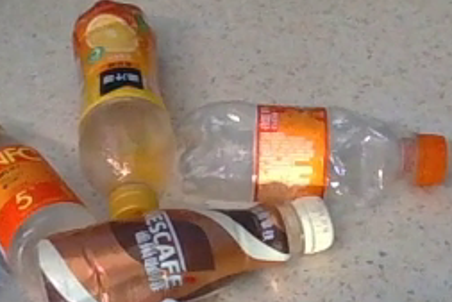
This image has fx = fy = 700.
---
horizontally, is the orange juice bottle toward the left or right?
left
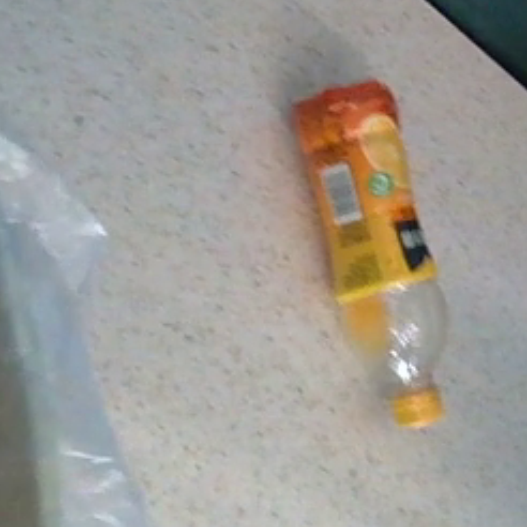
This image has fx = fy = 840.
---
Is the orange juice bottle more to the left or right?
right
